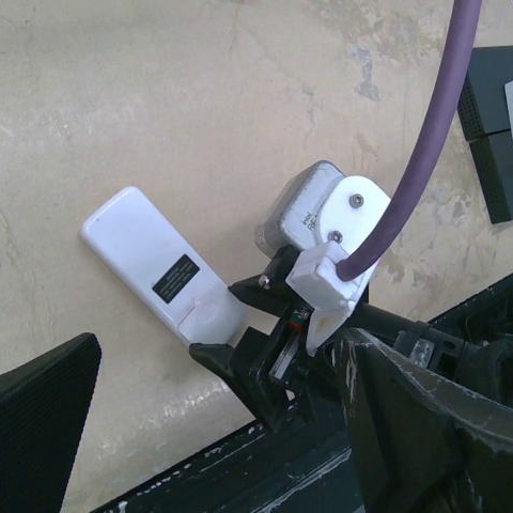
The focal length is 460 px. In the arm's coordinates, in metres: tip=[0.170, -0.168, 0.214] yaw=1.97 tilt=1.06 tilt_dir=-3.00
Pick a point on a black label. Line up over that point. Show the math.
Black label: at (169, 285)
Going straight down, the gripper lands at: (112, 334)
Offset right in the image ≈ 0.037 m
Offset up in the image ≈ 0.036 m
Image right, in the arm's axes = (cos(yaw), sin(yaw)) = (cos(1.97), sin(1.97)) = (-0.389, 0.921)
Image up, in the arm's axes = (-sin(yaw), cos(yaw)) = (-0.921, -0.389)
Move = offset right × image right + offset up × image up = 0.037 × (-0.389, 0.921) + 0.036 × (-0.921, -0.389) = (-0.048, 0.020) m
New position = tip + move = (0.170, -0.168) + (-0.048, 0.020) = (0.122, -0.148) m
Length of the move = √((-0.048)² + 0.020²) = 0.052 m
Lined up before moving (within 0.02 m)? 0.052 ≥ 0.02, so no
